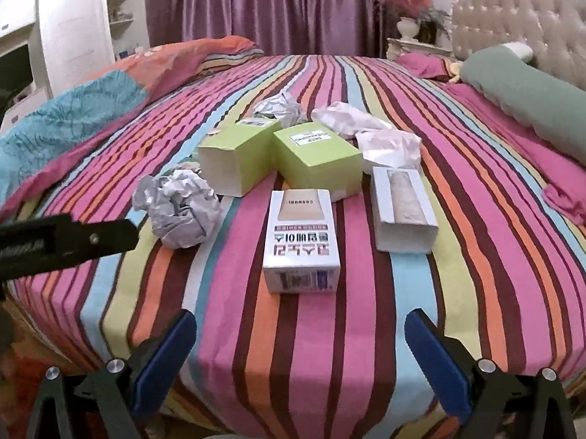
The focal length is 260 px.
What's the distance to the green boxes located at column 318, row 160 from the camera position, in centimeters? about 21.3 centimeters
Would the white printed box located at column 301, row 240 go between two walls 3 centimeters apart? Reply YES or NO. NO
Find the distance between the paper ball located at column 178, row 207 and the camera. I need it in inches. about 7.1 inches
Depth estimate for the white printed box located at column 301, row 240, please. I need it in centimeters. about 17.1 centimeters
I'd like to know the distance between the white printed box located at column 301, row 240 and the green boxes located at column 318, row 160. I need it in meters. about 0.080 meters
